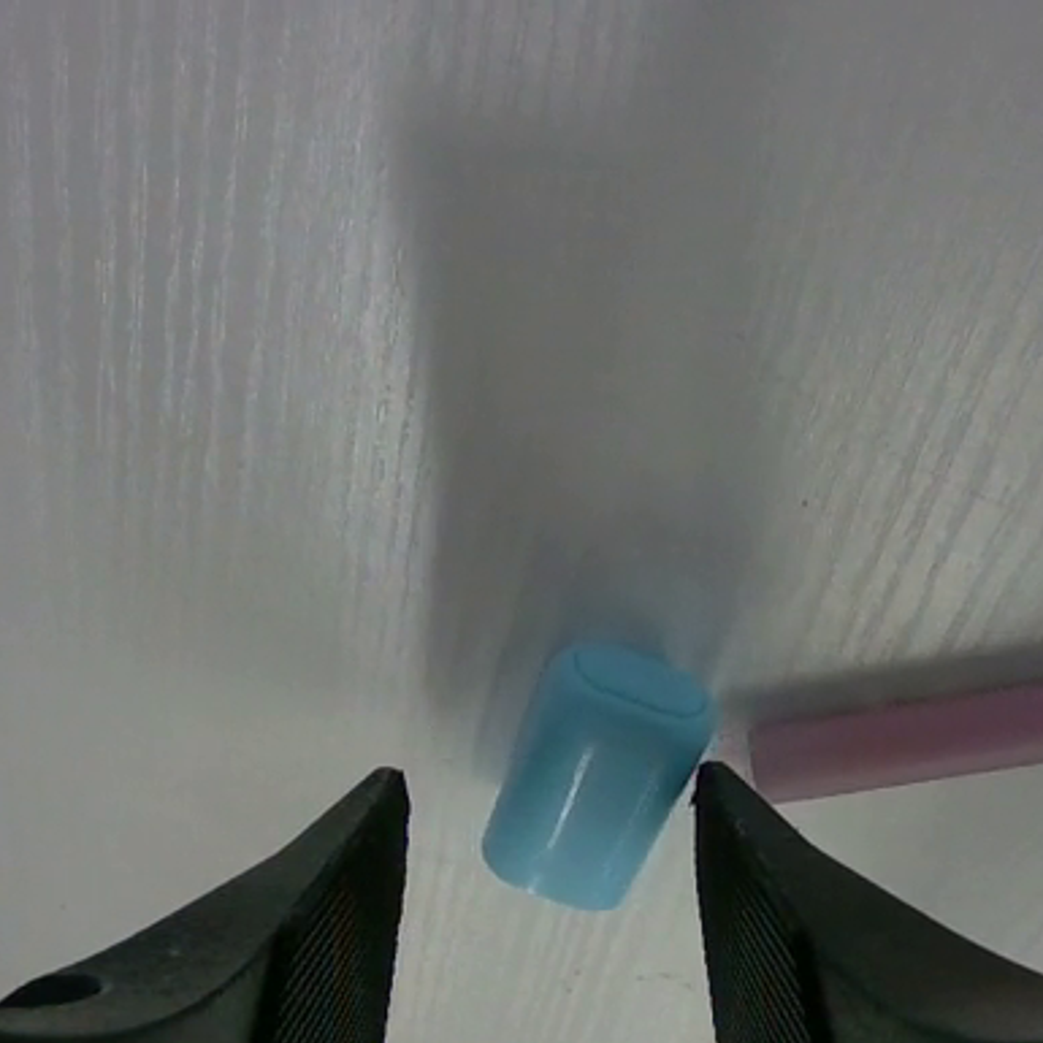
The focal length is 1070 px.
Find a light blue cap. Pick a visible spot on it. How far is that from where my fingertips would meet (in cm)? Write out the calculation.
Where the fingertips would meet: pixel (542, 787), depth: about 14.9 cm
Light blue cap: pixel (594, 773), depth: about 14.5 cm
Forward = object depth - fingertip depth = 14.5 - 14.9 = -0.4 cm
Right of the fingertips: about 0.7 cm
Down from the fingertips: about -0.2 cm
Total distance = sqrt(forward^2 + right^2 + down^2) = sqrt((-0.4)^2 + 0.7^2 + (-0.2)^2) = 0.8 cm
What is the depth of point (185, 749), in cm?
17.2
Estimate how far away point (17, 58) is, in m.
0.12
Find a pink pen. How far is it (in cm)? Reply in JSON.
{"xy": [1028, 716], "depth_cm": 14.5}
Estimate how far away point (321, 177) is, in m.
0.12
